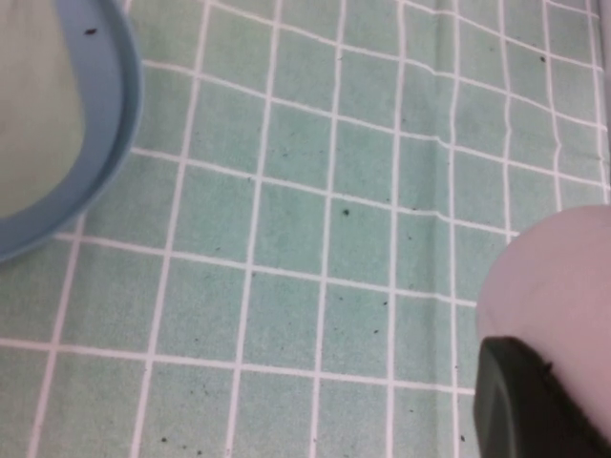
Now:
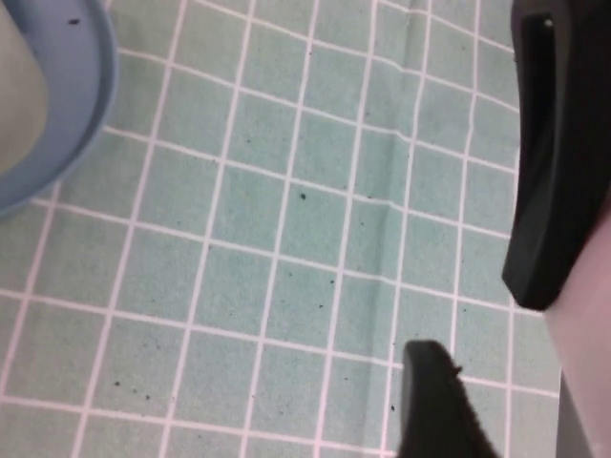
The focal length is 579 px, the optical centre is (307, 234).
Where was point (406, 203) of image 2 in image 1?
[451, 213]
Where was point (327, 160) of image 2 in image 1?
[368, 172]
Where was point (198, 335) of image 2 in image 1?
[248, 375]
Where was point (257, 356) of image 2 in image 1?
[314, 394]
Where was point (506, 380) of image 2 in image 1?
hidden
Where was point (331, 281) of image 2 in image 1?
[384, 303]
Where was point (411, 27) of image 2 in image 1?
[440, 28]
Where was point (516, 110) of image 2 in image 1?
[549, 110]
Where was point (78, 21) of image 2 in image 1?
[95, 30]
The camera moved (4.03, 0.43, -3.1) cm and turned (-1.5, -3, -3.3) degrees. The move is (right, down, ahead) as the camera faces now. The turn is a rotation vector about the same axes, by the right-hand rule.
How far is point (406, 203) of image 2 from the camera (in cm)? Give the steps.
In image 1: (451, 213)
Lens distortion: small
Corrected for the turn = (451, 213) rotated by (1.5, 3, 3.3) degrees = (485, 207)
Parallax in x = 485 - 406 = 79 px
Pixels from centre = 485 - 307 = 178 px
Depth = (focal length * move right - pixels from centre * move ahead) / parallax = (579 * 4.03 - 178 * (-3.1)) / 79 = (2333.37 - (-551.8)) / 79 = 2885.17 / 79 = 36.5 cm
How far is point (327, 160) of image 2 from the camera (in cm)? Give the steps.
In image 1: (368, 172)
Lens distortion: small
Corrected for the turn = (368, 172) rotated by (1.5, 3, 3.3) degrees = (403, 161)
Parallax in x = 403 - 327 = 76 px
Pixels from centre = 403 - 307 = 96 px
Depth = (focal length * move right - pixels from centre * move ahead) / parallax = (579 * 4.03 - 96 * (-3.1)) / 76 = (2333.37 - (-297.6)) / 76 = 2630.97 / 76 = 34.6 cm
